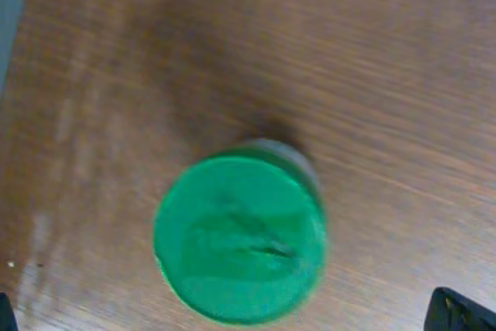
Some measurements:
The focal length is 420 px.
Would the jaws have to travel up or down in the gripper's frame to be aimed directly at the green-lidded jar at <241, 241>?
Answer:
down
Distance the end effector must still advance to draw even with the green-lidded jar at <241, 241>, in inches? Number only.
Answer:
2.2
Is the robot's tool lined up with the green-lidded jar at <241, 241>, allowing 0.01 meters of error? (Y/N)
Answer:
N.
